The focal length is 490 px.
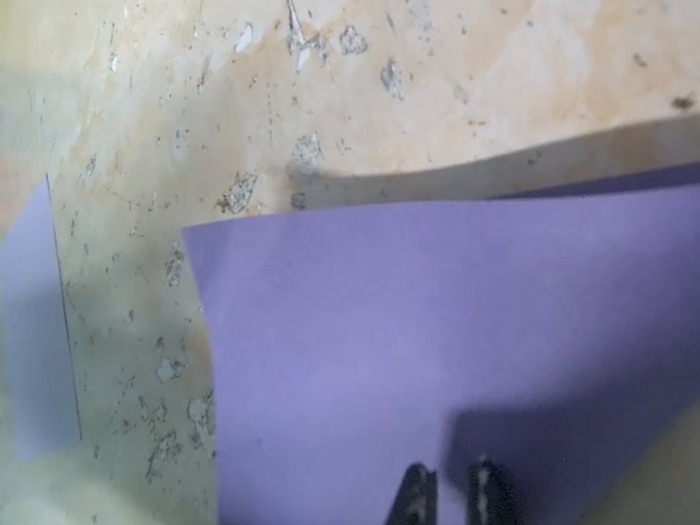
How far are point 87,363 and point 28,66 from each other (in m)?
0.190

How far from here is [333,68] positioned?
0.127 m

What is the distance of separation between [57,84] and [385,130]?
263 mm

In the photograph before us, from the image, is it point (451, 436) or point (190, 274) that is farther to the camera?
point (190, 274)

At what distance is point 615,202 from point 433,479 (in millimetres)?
56

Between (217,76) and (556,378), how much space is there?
0.143 m

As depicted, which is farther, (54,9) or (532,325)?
(54,9)

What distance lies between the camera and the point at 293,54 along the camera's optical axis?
140mm

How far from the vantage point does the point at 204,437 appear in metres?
0.197

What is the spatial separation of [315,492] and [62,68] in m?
0.273

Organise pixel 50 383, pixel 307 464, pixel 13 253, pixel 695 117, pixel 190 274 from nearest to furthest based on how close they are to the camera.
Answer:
pixel 695 117 → pixel 307 464 → pixel 190 274 → pixel 50 383 → pixel 13 253

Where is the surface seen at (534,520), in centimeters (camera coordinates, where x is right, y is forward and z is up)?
(3.4, 8.9, -4.4)

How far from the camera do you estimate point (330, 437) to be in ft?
0.406

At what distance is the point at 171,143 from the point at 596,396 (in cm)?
17.6

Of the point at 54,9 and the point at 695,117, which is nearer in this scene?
the point at 695,117

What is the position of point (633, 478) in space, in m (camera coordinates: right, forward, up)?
(0.048, 0.080, -0.034)

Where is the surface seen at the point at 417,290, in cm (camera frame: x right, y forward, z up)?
(1.5, 10.2, -0.5)

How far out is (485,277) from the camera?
0.091 meters

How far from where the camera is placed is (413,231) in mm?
101

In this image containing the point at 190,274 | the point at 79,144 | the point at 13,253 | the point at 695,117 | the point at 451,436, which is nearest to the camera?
the point at 695,117

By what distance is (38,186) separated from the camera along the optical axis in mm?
342

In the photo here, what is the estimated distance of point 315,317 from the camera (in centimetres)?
12.4

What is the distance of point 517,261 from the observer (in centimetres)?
8.6
